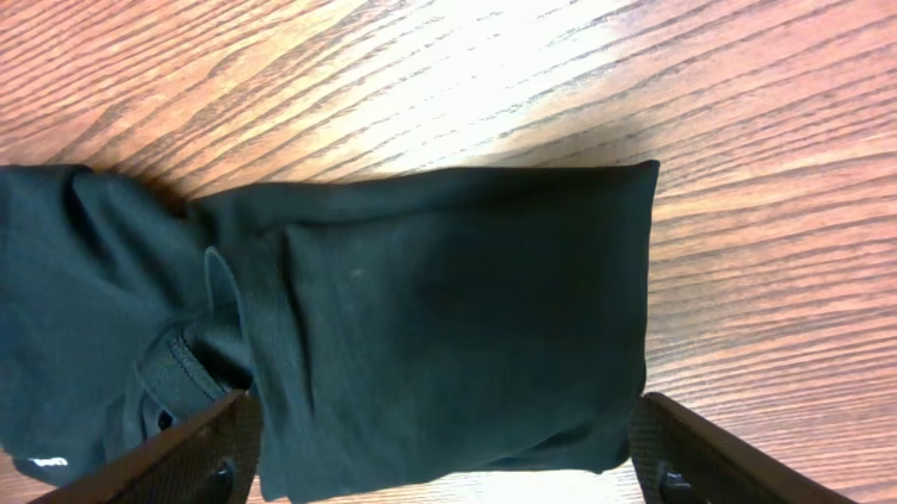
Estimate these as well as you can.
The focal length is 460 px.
Query: From the wrist camera, does the dark fabric at (415, 303) show up left or right of the gripper?
Result: Left.
Query: Tool tip moves 5 cm along its heading. Still short of the dark fabric at (415, 303) afterwards?
Result: Yes.
